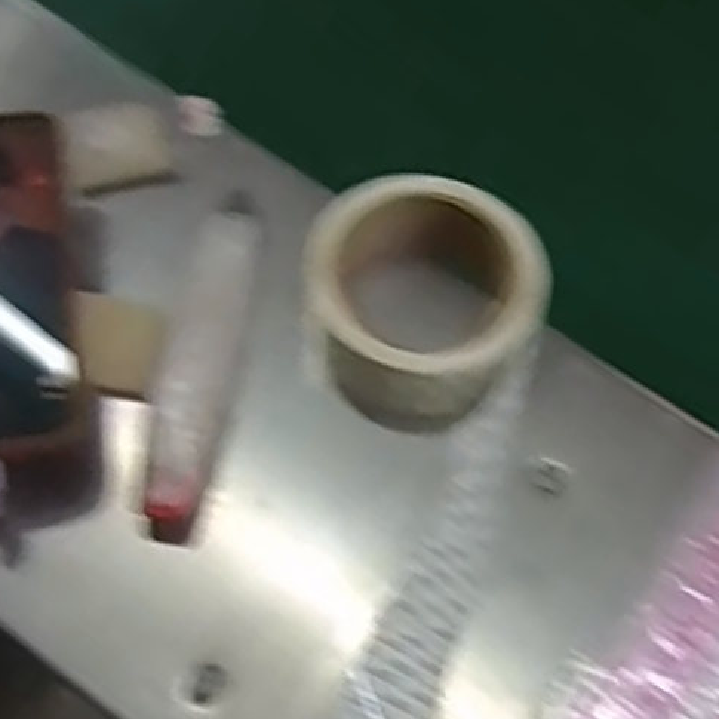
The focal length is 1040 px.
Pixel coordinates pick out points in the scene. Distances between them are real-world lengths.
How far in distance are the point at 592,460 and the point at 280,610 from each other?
14.3 centimetres

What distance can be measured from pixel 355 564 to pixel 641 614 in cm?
11.1

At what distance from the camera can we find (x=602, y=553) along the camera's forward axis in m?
0.409

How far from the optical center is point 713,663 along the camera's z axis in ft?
1.239

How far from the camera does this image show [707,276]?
0.894 metres

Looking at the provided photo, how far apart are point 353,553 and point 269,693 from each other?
6.1 centimetres

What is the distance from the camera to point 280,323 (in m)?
0.465

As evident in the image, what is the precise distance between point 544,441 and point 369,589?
9.9cm

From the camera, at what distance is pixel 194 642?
1.313ft

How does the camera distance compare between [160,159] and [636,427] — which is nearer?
[636,427]

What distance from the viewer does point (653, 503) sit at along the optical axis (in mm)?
422

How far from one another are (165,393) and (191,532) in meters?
0.058

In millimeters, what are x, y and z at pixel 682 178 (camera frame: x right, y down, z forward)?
(281, -157, 884)

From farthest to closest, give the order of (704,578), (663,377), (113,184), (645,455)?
(663,377), (113,184), (645,455), (704,578)

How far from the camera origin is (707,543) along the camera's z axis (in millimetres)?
396

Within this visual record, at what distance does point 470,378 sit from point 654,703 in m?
0.140

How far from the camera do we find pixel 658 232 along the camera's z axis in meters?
0.895

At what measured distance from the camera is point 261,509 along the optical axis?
417mm

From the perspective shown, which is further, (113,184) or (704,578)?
(113,184)

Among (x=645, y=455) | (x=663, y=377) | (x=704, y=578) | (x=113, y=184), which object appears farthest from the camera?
(x=663, y=377)

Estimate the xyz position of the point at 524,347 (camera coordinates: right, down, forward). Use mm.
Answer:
(67, -5, 419)

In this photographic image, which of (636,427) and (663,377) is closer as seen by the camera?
(636,427)

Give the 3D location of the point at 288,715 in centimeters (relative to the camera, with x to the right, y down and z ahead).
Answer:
(-2.6, 13.2, 38.8)
